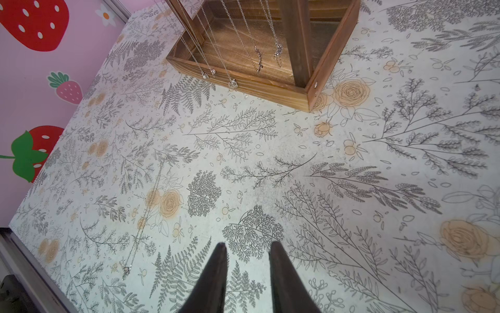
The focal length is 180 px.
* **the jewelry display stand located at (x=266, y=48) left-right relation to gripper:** right
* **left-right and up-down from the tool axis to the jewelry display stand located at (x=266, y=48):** 3 cm right / 10 cm up
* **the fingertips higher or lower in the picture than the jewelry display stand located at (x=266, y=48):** lower
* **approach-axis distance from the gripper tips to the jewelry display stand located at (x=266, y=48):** 29 cm
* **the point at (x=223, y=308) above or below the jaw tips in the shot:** below
